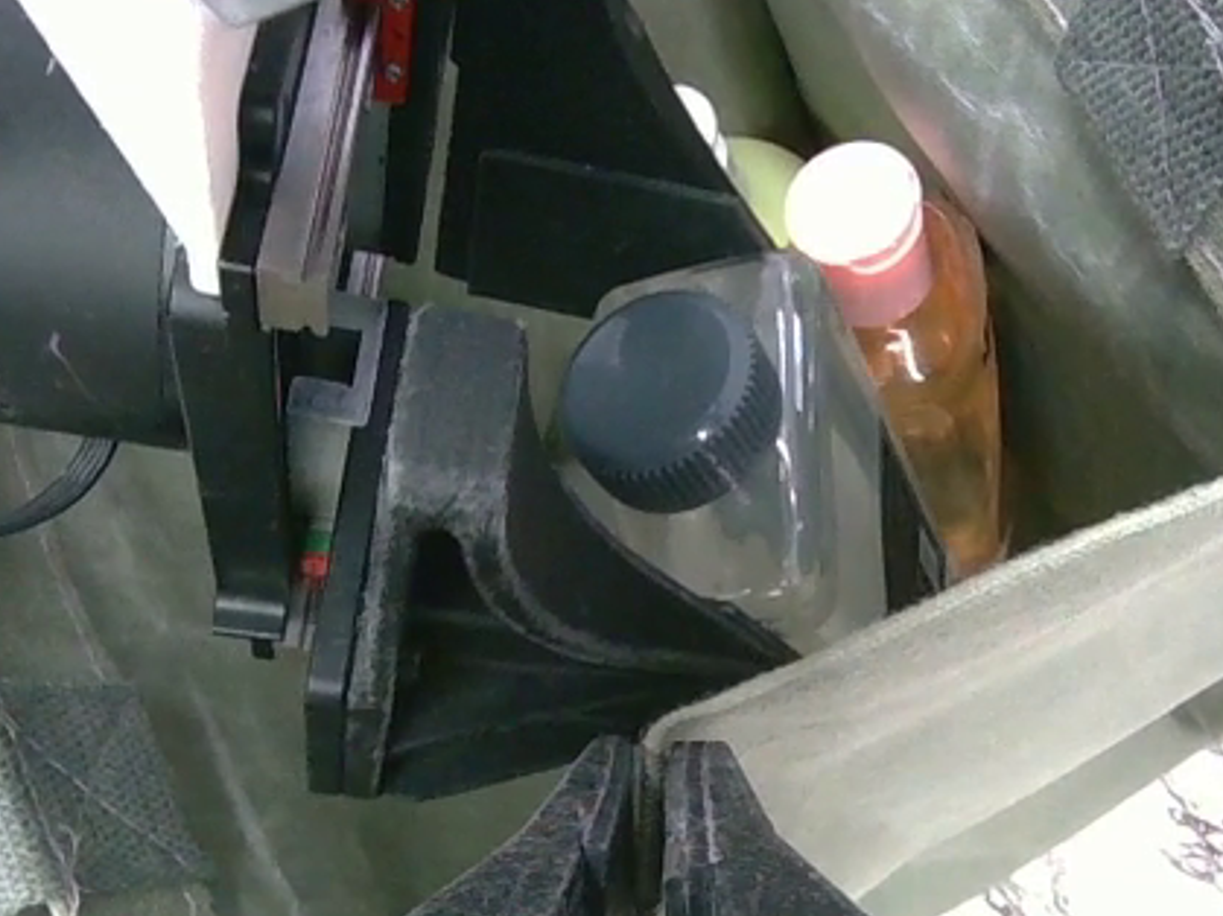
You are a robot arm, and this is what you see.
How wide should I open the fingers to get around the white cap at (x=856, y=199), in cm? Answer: 2.9 centimeters or so.
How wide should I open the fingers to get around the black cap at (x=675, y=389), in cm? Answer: 3.3 centimeters or so.
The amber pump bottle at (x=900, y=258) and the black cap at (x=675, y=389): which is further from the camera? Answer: The amber pump bottle is farther.
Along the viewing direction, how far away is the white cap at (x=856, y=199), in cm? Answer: The camera is 25.5 centimeters from the white cap at (x=856, y=199).
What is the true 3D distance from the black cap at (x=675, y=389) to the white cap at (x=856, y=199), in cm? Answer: About 10.2 centimeters.
